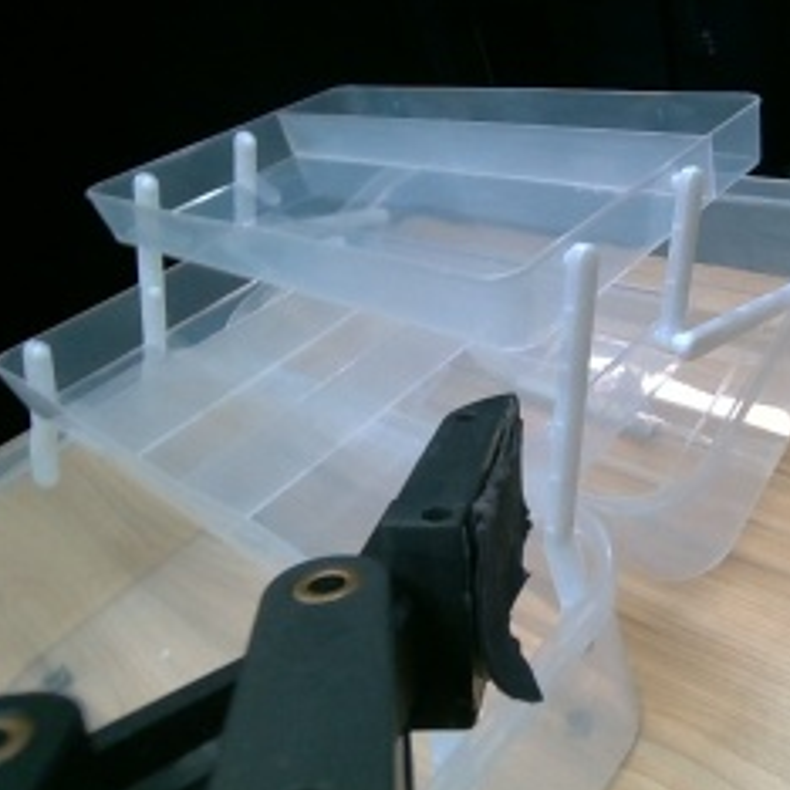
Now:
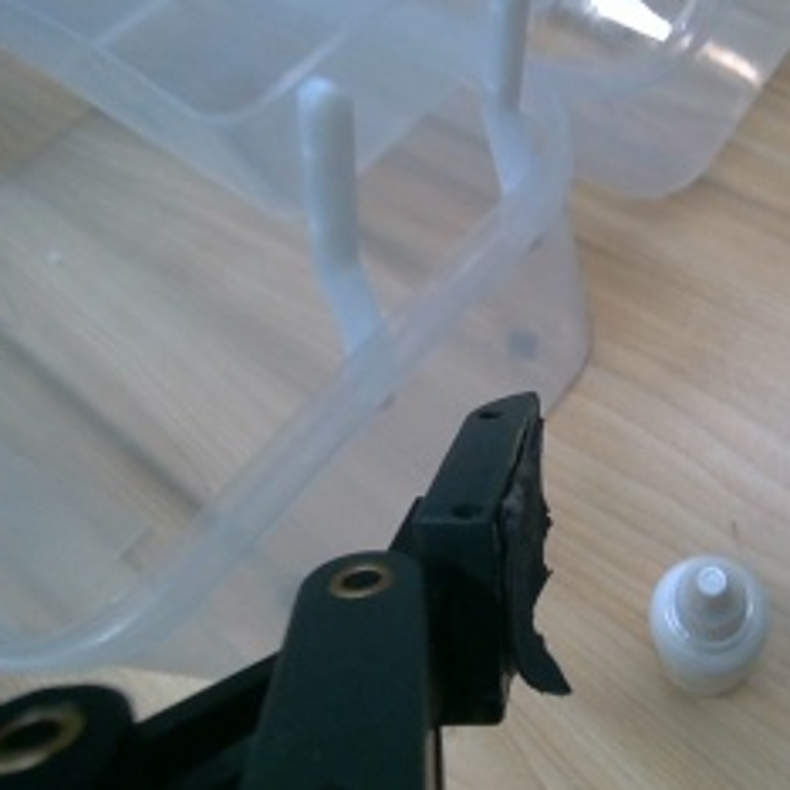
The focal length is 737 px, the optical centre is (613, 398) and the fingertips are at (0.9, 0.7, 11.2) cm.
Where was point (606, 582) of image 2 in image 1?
out of view
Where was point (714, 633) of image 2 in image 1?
out of view
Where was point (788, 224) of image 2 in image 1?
out of view
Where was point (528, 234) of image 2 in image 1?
[584, 640]
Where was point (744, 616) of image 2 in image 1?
out of view
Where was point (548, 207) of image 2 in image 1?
[600, 614]
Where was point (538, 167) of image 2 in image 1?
[590, 584]
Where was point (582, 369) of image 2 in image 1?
[634, 745]
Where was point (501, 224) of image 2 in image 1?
[562, 634]
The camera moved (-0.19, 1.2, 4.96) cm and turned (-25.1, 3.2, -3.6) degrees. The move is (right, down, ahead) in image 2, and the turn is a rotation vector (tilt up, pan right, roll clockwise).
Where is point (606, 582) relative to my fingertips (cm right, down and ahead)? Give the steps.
Match in image 1: out of view, so can't triangulate
Estimated depth ≈ 24.0 cm
Right of the camera = (x - centre x) × depth / focal length = (606 - 613) × 24.0 / 737 = -0.2 cm
Down from the camera = (y - centre y) × depth / focal length = (582 - 398) × 24.0 / 737 = 6.0 cm
From the fingertips = (right, down, depth) - fingertips = (-0.2, 6.0, 24.0) - (0.9, 0.7, 11.2) = (-1.1, 5.3, 12.8) cm
Between the fingers? no
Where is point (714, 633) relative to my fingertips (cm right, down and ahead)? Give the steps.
Match in image 1: out of view, so can't triangulate
Estimated depth ≈ 17.5 cm
Right of the camera = (x - centre x) × depth / focal length = (714 - 613) × 17.5 / 737 = 2.4 cm
Down from the camera = (y - centre y) × depth / focal length = (633 - 398) × 17.5 / 737 = 5.6 cm
From the fingertips = (right, down, depth) - fingertips = (2.4, 5.6, 17.5) - (0.9, 0.7, 11.2) = (1.5, 4.9, 6.3) cm
Between the fingers? no
